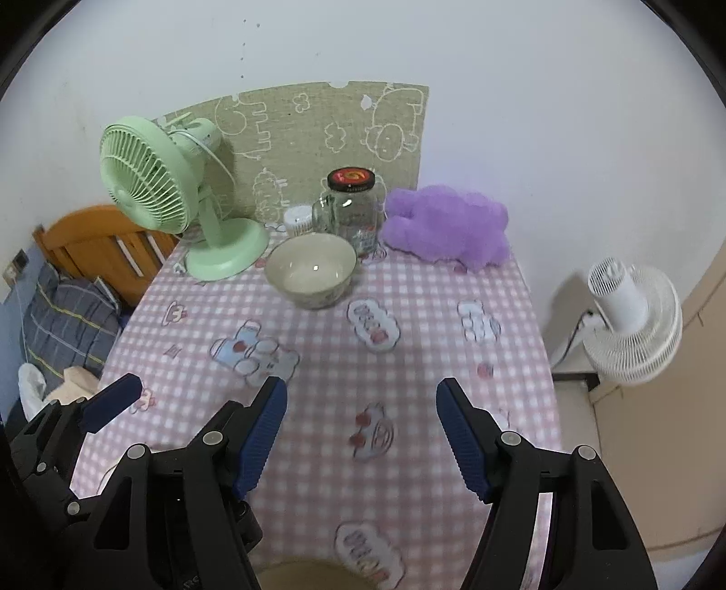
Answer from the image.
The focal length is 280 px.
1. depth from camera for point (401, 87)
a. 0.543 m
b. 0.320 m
b. 0.320 m
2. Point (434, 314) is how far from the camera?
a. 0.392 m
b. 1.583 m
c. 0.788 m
a. 0.392 m
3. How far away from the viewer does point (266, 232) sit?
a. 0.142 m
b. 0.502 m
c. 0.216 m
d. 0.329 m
b. 0.502 m
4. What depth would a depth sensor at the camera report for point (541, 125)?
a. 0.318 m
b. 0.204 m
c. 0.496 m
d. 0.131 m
a. 0.318 m
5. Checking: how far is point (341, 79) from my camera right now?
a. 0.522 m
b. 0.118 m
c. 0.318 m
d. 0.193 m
c. 0.318 m
